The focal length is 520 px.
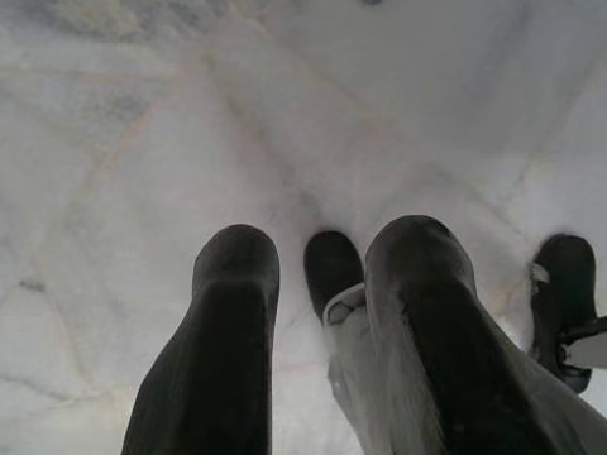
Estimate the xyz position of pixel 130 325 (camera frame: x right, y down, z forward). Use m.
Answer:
(-0.211, 0.120, 0.620)

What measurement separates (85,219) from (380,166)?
0.359 meters

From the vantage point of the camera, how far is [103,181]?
60.9 cm

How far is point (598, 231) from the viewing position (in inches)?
24.54

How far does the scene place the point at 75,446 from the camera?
0.629 meters

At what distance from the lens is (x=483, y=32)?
2.006 ft

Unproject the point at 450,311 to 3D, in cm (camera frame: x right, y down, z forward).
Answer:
(2.0, 1.2, 7.2)

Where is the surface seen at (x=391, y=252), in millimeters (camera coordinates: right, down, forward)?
(15, 4, 91)

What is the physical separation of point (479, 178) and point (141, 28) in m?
0.440

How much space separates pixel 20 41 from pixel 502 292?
65.4 cm

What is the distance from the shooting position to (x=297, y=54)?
60.7 centimetres

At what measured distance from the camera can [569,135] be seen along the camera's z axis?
2.025 feet

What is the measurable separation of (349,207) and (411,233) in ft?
1.723

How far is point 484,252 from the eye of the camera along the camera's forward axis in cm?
62.1

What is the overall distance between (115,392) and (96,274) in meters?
0.148

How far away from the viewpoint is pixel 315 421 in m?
0.631

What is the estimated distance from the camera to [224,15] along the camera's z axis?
0.605 m

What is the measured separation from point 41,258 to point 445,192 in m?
0.494
